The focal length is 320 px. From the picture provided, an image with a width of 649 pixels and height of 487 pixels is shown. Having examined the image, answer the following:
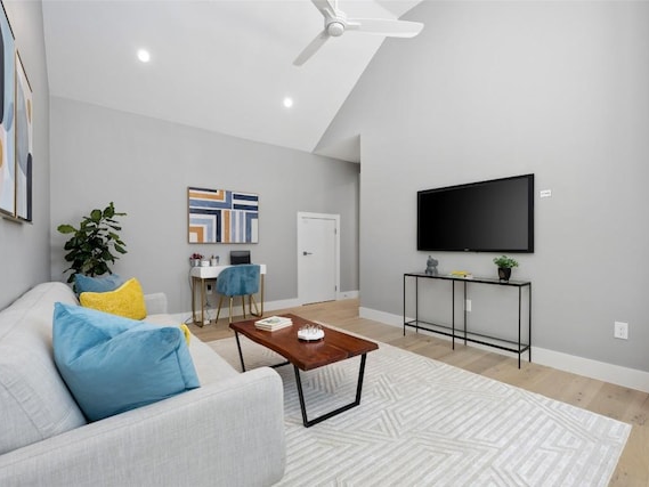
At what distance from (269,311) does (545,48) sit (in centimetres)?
459

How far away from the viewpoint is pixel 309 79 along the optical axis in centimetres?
444

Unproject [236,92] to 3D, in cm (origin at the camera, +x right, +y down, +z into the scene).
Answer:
(-115, -198, 431)

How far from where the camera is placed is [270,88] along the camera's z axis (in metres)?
4.41

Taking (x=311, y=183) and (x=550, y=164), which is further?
(x=311, y=183)

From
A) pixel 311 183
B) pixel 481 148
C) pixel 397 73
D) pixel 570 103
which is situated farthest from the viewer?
pixel 311 183

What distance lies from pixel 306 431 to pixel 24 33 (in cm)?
284

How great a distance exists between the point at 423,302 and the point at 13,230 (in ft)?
11.8

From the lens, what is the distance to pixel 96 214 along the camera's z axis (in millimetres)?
3536

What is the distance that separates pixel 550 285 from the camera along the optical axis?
2780 millimetres

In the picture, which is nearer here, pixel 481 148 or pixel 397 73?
pixel 481 148

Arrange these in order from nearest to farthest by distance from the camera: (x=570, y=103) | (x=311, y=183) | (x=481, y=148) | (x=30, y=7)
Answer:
1. (x=30, y=7)
2. (x=570, y=103)
3. (x=481, y=148)
4. (x=311, y=183)

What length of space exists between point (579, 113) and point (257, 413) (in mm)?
3228

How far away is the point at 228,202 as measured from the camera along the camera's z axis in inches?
190

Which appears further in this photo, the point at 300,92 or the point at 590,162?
the point at 300,92

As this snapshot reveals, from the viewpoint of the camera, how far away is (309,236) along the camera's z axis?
5.73 meters

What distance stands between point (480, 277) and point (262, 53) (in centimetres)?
361

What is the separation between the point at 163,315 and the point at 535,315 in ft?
10.8

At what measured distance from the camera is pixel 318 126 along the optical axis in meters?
5.21

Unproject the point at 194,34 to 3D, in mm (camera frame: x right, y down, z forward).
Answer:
(-1403, -2263, 3569)

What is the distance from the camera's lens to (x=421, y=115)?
383 cm

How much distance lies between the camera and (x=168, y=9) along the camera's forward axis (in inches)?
130

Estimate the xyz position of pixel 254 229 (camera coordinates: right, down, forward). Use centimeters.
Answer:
(-107, -21, 506)
